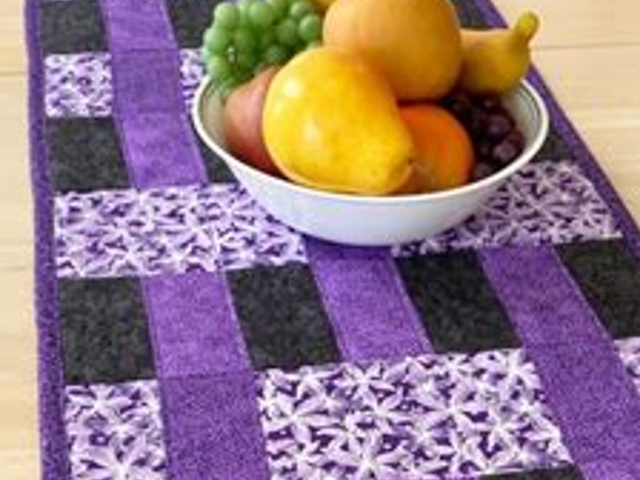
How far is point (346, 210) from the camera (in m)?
0.938
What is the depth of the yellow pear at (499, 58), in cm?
98.9
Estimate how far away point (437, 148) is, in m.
0.934
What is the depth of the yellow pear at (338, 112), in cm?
88.8
